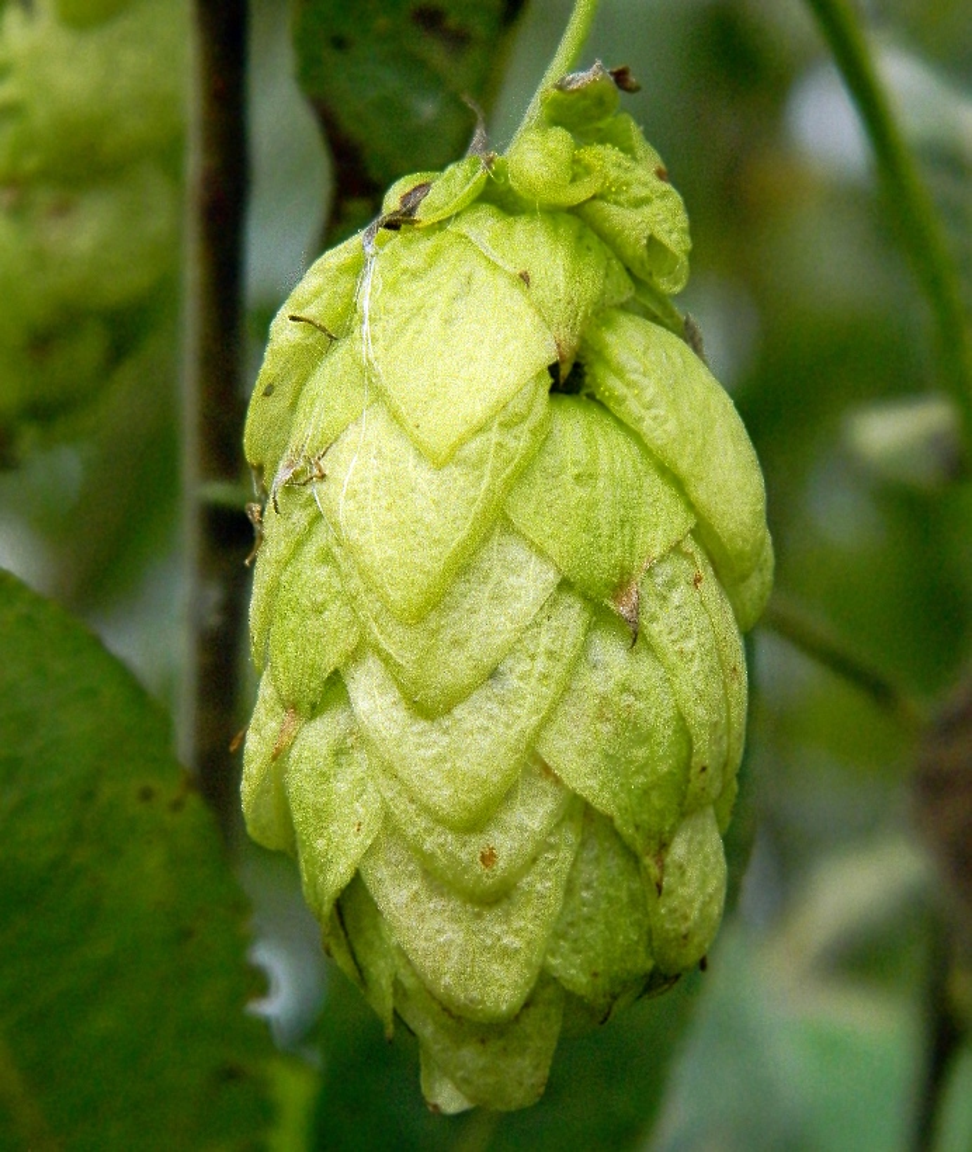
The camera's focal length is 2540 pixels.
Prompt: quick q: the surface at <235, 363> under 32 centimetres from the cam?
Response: Yep

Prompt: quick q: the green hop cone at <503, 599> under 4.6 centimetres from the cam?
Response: Nope

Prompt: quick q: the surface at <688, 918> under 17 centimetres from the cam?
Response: Yep

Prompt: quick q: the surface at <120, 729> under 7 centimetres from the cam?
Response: Nope

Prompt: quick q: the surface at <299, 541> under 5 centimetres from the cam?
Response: Nope

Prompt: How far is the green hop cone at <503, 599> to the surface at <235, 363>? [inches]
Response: Roughly 1.3 inches

